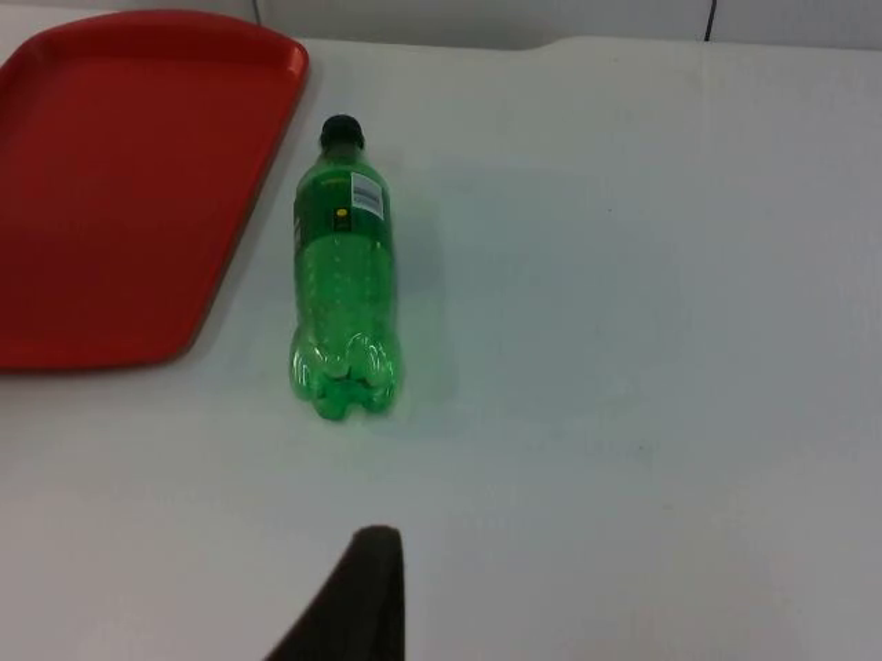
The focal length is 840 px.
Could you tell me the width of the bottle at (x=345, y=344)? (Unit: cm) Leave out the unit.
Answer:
5.8
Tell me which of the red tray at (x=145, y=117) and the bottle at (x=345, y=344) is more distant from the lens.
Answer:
red tray
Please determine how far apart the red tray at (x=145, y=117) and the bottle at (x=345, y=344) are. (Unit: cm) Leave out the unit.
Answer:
33.0
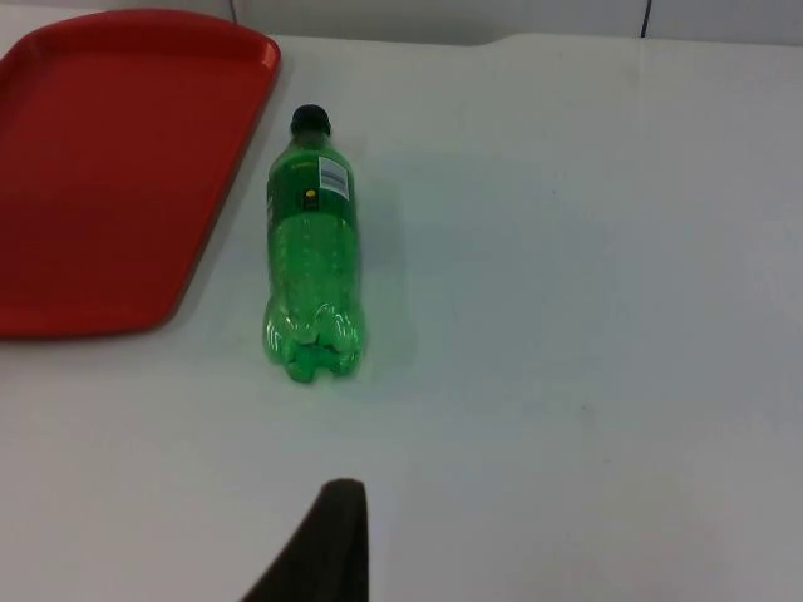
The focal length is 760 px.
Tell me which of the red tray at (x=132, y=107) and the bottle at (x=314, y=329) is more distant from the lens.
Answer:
red tray
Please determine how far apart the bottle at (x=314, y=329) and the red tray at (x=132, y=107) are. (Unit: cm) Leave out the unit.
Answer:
33.6
